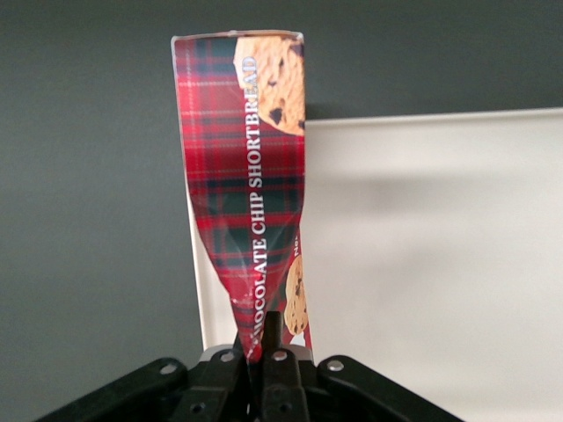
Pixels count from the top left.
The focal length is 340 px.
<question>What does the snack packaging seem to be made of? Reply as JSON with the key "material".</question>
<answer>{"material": "plastic film"}</answer>
<question>Identify whichever of the box seen at [251, 175] and the tray seen at [422, 245] lies farther from the camera.</question>
<answer>the tray</answer>
<question>From the point at [112, 357], how far is the tray seen at [422, 245]? No need to be exact.</question>
<answer>approx. 295 mm</answer>
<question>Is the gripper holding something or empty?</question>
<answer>Holding a snack packet</answer>
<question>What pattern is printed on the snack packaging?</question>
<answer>It has a tartan plaid pattern.</answer>
<question>how far is the point at [112, 34] from the box seen at [251, 175] in real life
No need to be exact.</question>
<answer>approx. 231 mm</answer>
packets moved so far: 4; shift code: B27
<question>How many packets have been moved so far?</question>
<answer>So far, 4 packets have been moved.</answer>
